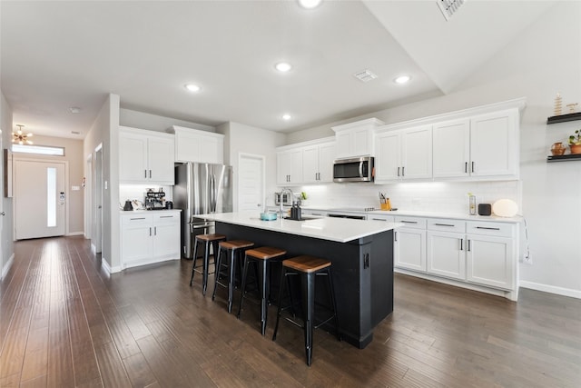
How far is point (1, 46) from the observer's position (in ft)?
8.81

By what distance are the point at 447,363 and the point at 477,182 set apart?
275cm

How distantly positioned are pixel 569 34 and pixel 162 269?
6.37 m

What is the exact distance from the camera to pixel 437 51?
305 cm

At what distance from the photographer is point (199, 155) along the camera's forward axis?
210 inches

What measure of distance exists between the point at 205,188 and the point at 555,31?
220 inches

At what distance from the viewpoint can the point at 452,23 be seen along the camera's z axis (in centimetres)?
276

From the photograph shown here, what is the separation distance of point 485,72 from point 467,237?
7.71ft

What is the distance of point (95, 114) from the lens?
5.12m

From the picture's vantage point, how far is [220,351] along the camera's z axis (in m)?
2.04

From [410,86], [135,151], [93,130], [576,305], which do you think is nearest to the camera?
[576,305]

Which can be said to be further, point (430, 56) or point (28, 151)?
point (28, 151)

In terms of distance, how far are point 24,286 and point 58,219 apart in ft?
15.7

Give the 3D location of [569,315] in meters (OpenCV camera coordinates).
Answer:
(2.83, 1.23, 2.62)

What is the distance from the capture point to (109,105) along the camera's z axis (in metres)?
4.07

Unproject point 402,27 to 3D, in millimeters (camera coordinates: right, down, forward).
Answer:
(1104, -1637, 2543)

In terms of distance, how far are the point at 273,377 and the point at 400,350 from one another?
104cm

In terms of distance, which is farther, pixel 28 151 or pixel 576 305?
pixel 28 151

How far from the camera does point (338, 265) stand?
226cm

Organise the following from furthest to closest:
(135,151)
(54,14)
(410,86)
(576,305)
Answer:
(135,151) > (410,86) > (576,305) > (54,14)

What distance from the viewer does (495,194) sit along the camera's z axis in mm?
3580

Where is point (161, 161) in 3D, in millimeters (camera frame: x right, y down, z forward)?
(-2394, -605, 4777)

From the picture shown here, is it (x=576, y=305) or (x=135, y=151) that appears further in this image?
(x=135, y=151)
